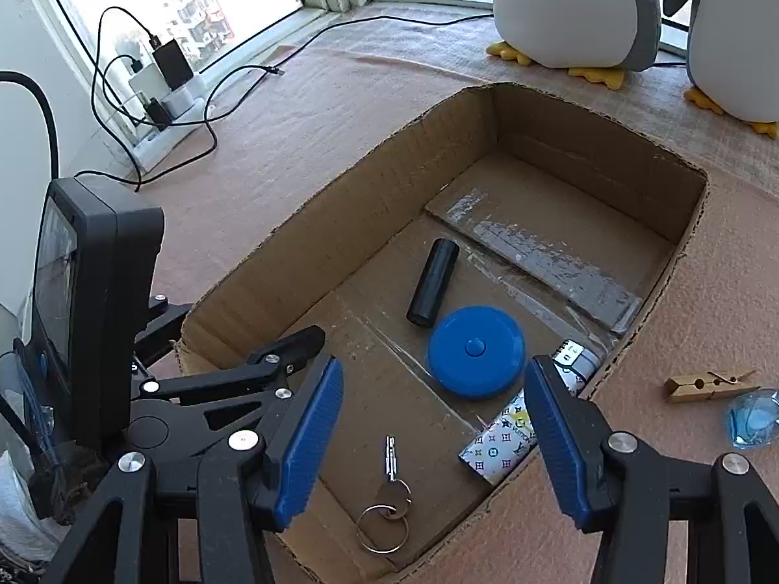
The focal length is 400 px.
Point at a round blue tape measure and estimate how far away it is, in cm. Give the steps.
Position in the image: (475, 352)
Edges: (428, 352), (524, 352)
Size in the image = 524 - 428 = 96 px
Real size ≈ 4.8 cm
Depth = focal length · real size / size in the image = 400 · 4.8 / 96 = 20.0 cm
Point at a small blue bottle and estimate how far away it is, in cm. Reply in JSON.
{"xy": [760, 416], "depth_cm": 14.2}
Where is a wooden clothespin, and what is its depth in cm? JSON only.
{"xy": [684, 387], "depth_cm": 16.7}
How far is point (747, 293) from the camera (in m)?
0.194
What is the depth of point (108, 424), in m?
0.090
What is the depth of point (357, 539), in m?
0.155
